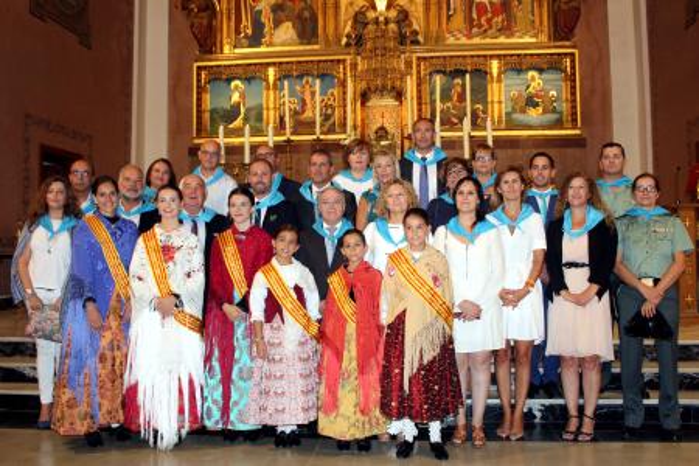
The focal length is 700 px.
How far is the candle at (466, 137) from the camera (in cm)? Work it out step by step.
Endpoints: (466, 116), (466, 158)
Physical size ≈ 36.4 cm
Size in the image = 158 − 116 = 42 px
Depth = focal length × physical size / size in the image = 700 × 36.4 / 42 = 606.7 cm
